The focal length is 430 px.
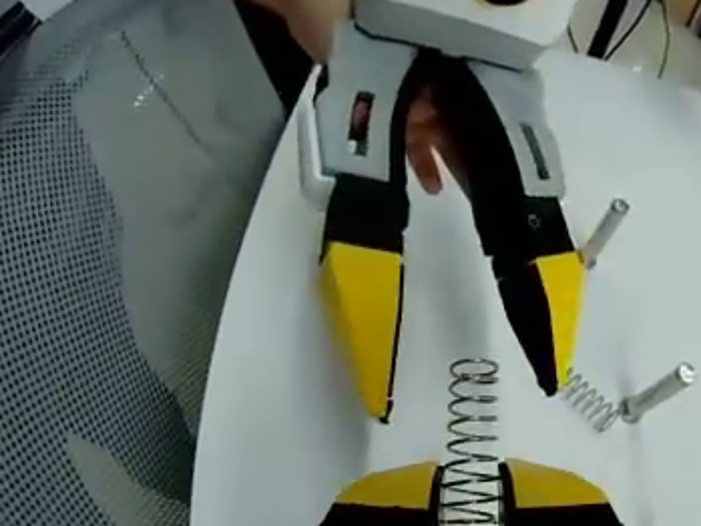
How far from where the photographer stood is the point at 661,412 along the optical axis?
190mm

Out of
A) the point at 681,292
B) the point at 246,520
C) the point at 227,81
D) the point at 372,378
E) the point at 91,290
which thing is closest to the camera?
the point at 372,378

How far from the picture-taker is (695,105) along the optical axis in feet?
1.412

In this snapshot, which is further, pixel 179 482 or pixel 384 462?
pixel 179 482

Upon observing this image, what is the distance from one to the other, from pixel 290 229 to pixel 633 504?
0.263 m

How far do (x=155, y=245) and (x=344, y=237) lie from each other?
0.170m

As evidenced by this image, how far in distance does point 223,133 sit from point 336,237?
22.1 centimetres

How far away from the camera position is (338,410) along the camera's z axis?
205 mm

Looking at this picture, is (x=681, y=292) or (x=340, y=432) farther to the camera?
(x=681, y=292)

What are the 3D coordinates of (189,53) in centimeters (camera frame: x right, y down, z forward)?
(-12.2, -14.6, 26.2)

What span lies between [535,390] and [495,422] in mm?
31

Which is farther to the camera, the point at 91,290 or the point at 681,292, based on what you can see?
the point at 681,292

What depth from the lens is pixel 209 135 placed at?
0.287 metres

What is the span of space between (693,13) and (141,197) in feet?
17.673

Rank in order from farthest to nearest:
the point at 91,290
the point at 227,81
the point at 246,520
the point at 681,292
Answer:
1. the point at 227,81
2. the point at 681,292
3. the point at 91,290
4. the point at 246,520

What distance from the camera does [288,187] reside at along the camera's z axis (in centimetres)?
30.0

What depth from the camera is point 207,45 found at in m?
0.278

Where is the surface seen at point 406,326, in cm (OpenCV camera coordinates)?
(3.1, 3.5, 23.3)

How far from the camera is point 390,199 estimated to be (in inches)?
4.95

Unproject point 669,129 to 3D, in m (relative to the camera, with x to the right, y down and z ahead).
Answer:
(0.361, -0.166, 0.377)

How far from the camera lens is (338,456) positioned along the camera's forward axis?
0.191m

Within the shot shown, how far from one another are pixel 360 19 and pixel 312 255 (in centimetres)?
15.4

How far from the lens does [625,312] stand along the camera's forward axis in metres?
0.233
